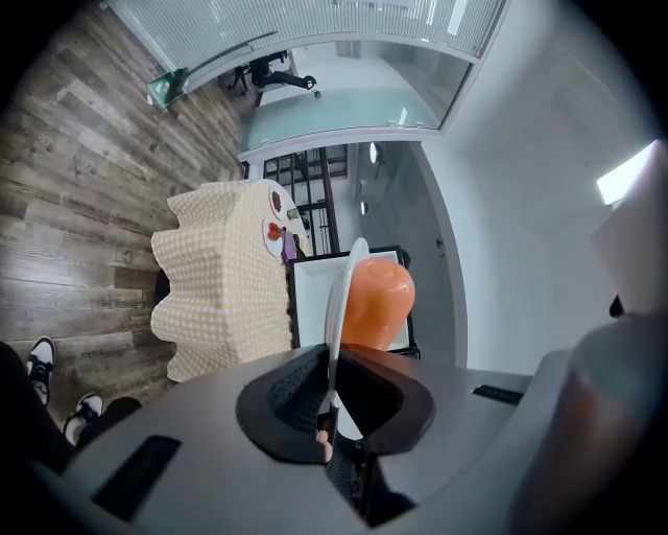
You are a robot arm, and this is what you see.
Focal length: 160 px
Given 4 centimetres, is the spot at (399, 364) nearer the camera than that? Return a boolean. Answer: false
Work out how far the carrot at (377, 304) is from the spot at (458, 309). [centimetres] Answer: 168.5 centimetres
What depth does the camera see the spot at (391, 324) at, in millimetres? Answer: 106 millimetres
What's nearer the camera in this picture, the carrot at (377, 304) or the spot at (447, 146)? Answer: the carrot at (377, 304)
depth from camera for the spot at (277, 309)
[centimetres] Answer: 48.1 centimetres
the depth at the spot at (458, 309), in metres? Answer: 1.249 metres
